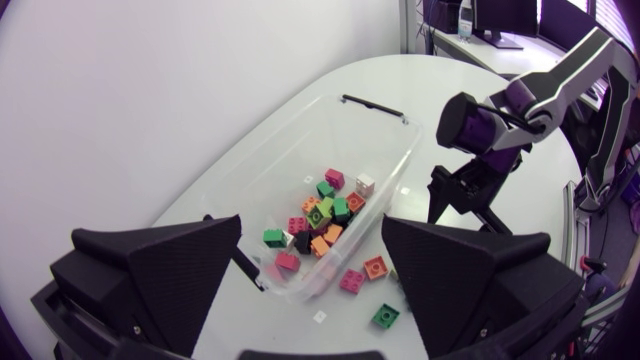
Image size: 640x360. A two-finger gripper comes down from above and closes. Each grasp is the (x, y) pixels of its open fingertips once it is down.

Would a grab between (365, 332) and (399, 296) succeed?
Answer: Yes

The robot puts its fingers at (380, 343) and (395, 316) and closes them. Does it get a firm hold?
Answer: No

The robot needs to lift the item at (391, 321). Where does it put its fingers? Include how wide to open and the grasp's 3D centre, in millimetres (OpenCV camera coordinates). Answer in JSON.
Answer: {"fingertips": [[371, 307], [398, 324]], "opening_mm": 53, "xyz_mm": [112, 232, 273]}

